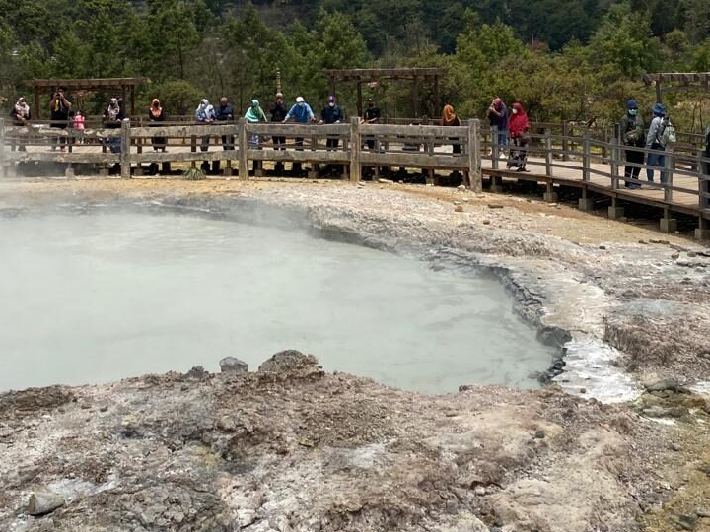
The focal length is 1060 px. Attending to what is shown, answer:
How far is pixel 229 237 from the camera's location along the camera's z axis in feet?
45.6

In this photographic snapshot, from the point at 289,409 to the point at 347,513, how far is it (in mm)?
1312

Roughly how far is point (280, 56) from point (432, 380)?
3545 cm

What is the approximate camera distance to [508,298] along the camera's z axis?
32.9 ft

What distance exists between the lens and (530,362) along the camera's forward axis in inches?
321

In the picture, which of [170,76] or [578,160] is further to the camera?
[170,76]

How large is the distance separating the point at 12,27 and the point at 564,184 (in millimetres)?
52714

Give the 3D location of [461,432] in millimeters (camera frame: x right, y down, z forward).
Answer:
(601, 944, 6038)

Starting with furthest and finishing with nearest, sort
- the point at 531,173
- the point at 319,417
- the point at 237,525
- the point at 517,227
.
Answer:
the point at 531,173 → the point at 517,227 → the point at 319,417 → the point at 237,525

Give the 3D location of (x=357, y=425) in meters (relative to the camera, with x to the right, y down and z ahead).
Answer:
(0.01, 0.92, 6.09)

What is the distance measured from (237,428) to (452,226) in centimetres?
745

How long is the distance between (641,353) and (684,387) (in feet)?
2.38

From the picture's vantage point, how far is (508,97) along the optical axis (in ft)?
98.5

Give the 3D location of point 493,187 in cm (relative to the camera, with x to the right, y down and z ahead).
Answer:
(223, -126, 1712)

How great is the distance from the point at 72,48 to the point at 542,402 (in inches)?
1467

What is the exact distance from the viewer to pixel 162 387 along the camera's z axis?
6784 mm

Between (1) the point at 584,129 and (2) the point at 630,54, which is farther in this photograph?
(2) the point at 630,54

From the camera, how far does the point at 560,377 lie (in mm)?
7412

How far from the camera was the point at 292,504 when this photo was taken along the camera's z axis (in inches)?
203

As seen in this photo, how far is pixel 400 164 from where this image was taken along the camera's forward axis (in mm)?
17586

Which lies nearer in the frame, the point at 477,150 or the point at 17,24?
the point at 477,150

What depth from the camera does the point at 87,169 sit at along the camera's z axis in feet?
64.3

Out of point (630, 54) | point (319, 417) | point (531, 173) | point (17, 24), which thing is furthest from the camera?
point (17, 24)
